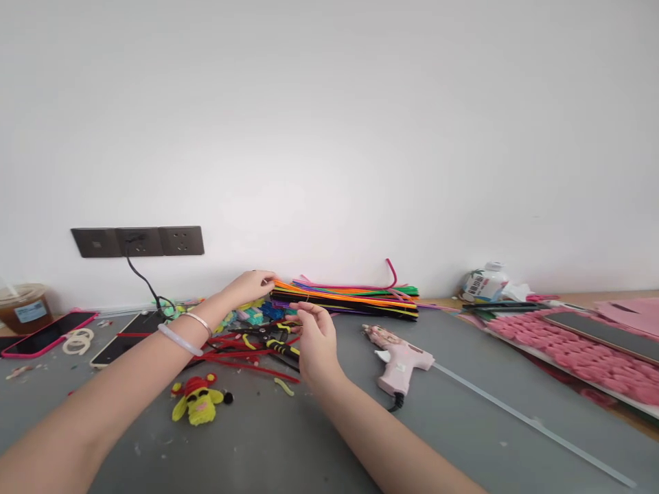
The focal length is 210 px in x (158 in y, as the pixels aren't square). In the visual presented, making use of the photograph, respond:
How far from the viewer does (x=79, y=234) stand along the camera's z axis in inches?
11.20

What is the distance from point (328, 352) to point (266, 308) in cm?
20.2

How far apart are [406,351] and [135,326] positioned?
1.650ft

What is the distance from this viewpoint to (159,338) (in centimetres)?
19.1

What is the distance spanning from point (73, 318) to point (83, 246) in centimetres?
26.5

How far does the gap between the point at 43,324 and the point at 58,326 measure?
2.8cm

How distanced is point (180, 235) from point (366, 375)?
44.9 cm

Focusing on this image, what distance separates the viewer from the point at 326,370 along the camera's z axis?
25.6cm

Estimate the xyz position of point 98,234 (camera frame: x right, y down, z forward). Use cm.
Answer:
(-44.7, -3.4, 30.2)

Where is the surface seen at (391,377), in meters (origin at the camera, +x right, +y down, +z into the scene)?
(0.078, 0.238, 0.338)

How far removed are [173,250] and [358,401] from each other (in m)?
0.423

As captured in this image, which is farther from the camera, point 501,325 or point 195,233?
point 501,325

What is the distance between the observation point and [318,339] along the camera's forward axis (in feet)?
0.926

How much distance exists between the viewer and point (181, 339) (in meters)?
0.207

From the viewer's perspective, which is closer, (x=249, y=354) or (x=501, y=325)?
(x=249, y=354)

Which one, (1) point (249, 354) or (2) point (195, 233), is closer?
(1) point (249, 354)

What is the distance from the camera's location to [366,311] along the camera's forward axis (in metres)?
0.488

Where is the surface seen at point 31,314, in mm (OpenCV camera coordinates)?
(-586, 185, 258)

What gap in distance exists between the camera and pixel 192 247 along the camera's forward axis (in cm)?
38.5

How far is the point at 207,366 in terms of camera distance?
0.291m

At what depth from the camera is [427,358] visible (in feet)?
1.295
